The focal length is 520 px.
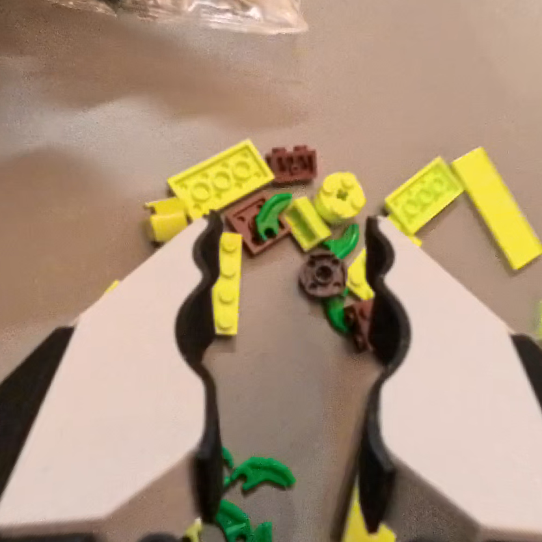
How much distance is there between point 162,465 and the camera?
0.07m

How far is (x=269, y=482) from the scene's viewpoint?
0.519ft

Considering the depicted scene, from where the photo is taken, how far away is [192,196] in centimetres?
16.9

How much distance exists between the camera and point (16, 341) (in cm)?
15.1

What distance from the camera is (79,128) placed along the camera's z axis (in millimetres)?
170

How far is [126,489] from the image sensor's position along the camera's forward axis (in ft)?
0.22

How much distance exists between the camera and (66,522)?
6.4cm
